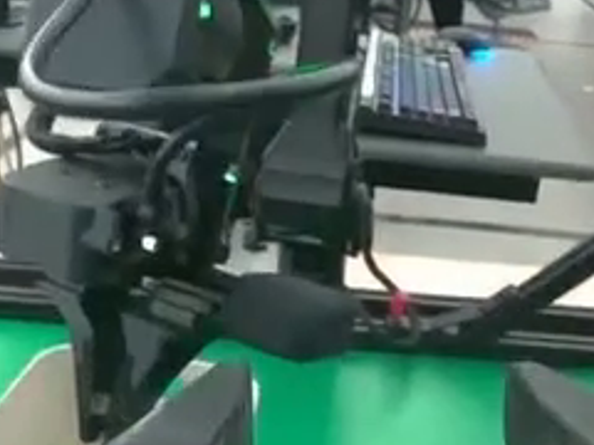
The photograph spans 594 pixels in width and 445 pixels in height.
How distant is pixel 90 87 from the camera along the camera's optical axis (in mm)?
276

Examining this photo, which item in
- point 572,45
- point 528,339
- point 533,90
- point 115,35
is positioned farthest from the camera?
point 572,45

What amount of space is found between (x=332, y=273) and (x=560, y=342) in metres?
0.20

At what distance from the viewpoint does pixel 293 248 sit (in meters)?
0.63

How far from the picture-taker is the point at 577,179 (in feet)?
2.98

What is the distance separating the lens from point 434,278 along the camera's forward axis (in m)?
0.76

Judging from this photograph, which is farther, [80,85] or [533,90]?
[533,90]

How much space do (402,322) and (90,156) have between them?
38.0 cm

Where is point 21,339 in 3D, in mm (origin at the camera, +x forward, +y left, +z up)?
(638, 219, -94)

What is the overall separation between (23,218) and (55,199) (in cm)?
1.8

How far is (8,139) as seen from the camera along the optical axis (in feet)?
3.85

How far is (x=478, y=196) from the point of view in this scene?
940mm

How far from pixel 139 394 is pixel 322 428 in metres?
0.23

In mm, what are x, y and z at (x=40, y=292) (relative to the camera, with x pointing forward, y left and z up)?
(682, 217, -60)

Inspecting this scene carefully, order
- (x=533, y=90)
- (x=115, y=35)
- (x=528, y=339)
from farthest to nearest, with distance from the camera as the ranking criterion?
(x=533, y=90) → (x=528, y=339) → (x=115, y=35)

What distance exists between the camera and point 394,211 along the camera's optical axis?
2914 millimetres

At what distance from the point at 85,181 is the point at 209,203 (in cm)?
5.5

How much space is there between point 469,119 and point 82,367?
0.69 metres

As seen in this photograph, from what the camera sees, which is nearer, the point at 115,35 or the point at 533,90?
the point at 115,35

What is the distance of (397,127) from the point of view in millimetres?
938

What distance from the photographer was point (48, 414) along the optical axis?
1.616ft

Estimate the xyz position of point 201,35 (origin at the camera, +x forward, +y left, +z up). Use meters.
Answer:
(0.291, 0.034, 0.067)
